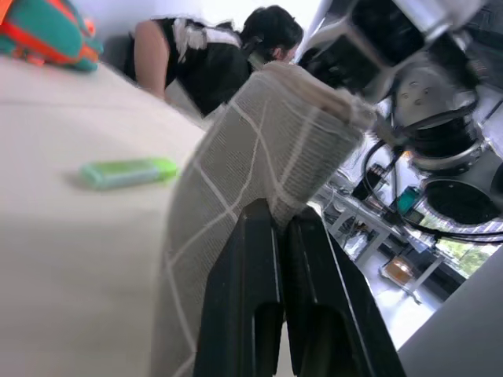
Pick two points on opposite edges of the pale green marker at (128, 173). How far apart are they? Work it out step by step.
Actual span ≈ 2.4 cm
Edges: (127, 160), (129, 186)
Span in the image = √((129 − 127)² + (186 − 160)²) = 26 px
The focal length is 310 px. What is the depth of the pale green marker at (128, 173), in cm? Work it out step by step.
Depth = focal length × actual span / span in the image = 310 × 2.4 / 26 = 28.6 cm
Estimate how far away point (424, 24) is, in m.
0.169
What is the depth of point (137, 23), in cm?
94.9
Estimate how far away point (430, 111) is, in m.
0.260
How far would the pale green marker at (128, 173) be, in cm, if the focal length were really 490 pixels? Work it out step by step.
Depth = focal length × actual span / span in the image = 490 × 2.4 / 26 = 45.2 cm
